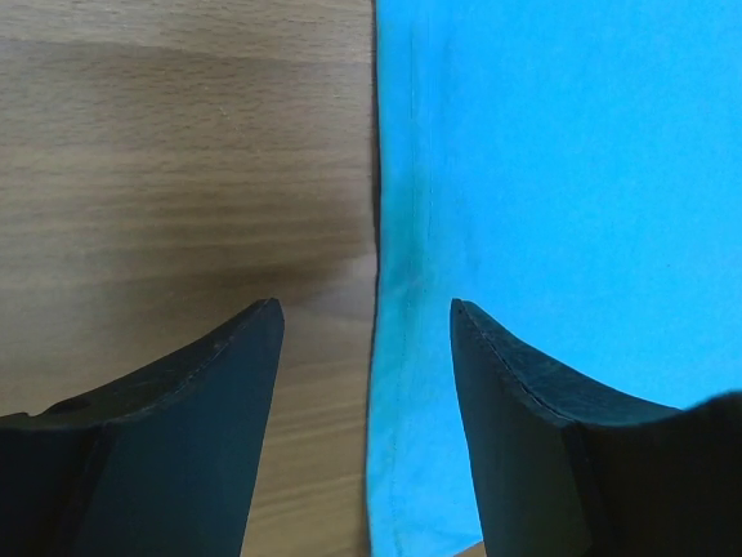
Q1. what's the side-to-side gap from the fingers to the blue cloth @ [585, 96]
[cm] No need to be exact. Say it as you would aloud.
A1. right by eight centimetres

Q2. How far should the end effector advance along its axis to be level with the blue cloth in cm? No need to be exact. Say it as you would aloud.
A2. eight centimetres

